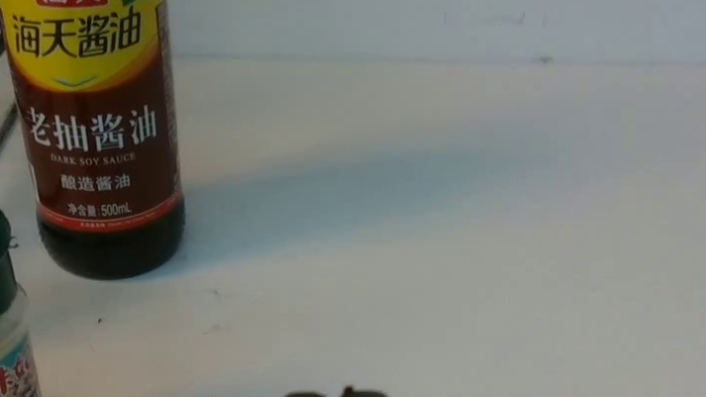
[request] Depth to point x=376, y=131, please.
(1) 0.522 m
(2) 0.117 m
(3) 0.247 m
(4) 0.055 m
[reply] 1
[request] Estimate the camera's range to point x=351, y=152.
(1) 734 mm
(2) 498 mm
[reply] 2
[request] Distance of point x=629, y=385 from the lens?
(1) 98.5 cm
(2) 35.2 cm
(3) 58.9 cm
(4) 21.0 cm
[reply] 2
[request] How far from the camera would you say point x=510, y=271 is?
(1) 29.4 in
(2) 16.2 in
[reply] 2
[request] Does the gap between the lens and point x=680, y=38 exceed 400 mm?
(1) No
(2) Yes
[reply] 2
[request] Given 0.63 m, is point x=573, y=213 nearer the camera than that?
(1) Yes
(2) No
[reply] 1
